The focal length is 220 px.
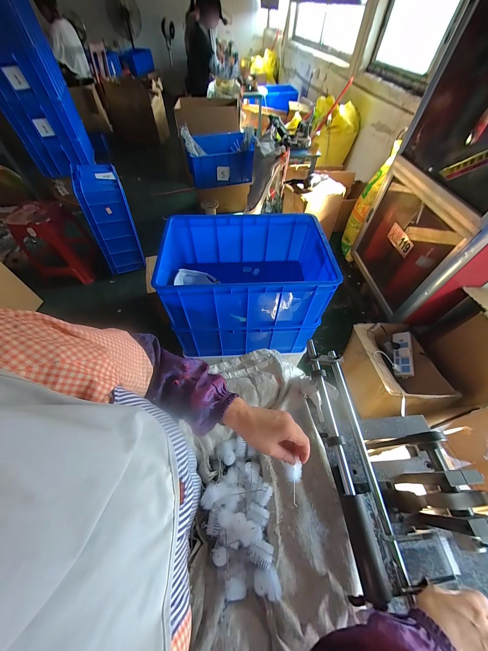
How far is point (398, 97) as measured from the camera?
1.739m

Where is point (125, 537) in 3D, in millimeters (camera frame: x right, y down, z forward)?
(-92, 163, 172)

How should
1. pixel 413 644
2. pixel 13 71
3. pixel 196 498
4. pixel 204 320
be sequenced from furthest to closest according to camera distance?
pixel 13 71, pixel 204 320, pixel 196 498, pixel 413 644

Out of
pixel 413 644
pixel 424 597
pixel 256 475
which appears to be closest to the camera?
pixel 413 644

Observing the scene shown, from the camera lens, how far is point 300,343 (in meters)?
1.112

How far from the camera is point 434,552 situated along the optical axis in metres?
0.426

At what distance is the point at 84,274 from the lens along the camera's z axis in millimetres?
1728

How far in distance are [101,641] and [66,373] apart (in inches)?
7.18

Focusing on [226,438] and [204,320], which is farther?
[204,320]

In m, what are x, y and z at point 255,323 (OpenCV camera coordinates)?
(0.045, -0.010, 0.882)

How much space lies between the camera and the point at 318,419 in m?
0.559

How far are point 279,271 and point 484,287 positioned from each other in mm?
945

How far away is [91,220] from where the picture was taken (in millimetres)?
1459

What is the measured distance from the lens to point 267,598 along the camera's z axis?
14.89 inches

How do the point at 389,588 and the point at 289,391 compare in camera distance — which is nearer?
the point at 389,588

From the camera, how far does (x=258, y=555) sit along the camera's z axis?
0.416 m

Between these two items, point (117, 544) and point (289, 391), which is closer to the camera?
point (117, 544)

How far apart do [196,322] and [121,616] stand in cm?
74.9

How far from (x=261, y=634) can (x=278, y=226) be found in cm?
115.0

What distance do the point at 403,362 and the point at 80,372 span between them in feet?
4.368

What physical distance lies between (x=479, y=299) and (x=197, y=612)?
1.381m

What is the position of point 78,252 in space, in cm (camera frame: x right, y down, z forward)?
(-129.8, -57.1, 174.9)

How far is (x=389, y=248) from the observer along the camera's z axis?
1.503 m
